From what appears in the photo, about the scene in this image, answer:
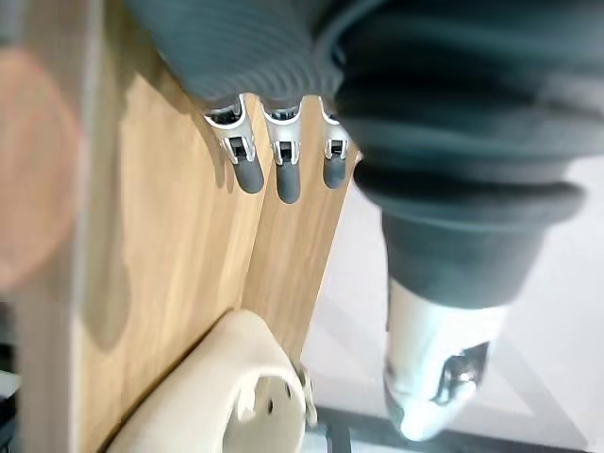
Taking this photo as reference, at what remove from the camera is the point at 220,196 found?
14.3 centimetres

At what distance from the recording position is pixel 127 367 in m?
0.10

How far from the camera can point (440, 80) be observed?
0.04 meters

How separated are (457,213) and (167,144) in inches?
3.22

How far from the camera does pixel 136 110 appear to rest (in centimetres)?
6.8

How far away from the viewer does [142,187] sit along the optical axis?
79mm

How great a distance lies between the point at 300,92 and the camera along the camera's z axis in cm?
7.4

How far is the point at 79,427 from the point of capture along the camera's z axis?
0.08 m

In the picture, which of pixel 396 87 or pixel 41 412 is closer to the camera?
pixel 396 87

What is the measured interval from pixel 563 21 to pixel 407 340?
0.06 m

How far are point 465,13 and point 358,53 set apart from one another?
0.02 metres

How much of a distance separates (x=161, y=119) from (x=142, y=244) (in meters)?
0.04

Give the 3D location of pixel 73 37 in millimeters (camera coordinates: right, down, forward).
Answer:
(-33, -27, 38)

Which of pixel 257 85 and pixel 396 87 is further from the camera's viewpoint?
pixel 257 85

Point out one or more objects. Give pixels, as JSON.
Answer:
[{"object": "cream slipper", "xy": [217, 396]}]

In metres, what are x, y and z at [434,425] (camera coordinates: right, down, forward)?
(0.032, 0.049, 0.073)

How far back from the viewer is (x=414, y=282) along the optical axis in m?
0.05
